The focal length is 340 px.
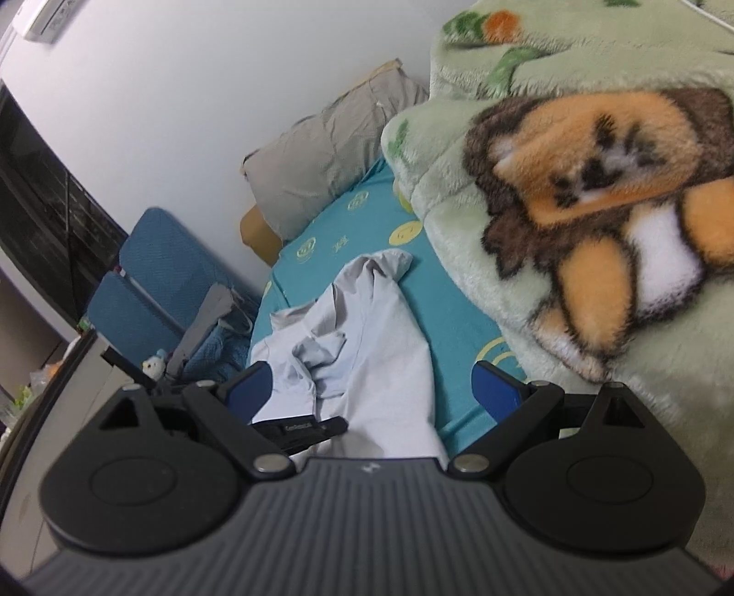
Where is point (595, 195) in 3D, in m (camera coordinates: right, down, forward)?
(0.105, -0.043, 0.134)

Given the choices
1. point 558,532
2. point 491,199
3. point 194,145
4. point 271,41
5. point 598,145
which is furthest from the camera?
point 194,145

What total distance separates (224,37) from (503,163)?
51.00 inches

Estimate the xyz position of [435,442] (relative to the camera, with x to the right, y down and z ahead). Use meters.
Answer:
(0.050, 0.129, 0.256)

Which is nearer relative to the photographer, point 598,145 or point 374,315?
point 598,145

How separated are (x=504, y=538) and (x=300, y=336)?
521mm

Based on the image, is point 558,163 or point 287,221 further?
point 287,221

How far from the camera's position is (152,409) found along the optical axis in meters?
0.068

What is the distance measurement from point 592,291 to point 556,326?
0.024m

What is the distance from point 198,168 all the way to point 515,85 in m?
1.286

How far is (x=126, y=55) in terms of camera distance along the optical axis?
858 millimetres

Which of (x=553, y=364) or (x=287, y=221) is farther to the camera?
(x=287, y=221)

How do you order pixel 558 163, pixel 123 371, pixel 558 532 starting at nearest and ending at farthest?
pixel 558 532 → pixel 558 163 → pixel 123 371

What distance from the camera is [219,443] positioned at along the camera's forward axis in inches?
2.43

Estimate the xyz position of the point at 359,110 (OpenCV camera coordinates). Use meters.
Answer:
(-0.045, -0.542, 0.963)

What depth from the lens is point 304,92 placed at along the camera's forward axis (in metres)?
1.076

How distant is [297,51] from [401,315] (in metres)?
1.108

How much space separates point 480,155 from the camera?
7.02 inches

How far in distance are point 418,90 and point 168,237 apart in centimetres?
110.6

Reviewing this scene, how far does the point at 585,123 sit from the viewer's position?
0.386 feet

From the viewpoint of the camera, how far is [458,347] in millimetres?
344

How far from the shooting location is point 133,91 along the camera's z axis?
37.03 inches

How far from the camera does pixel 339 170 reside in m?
1.006
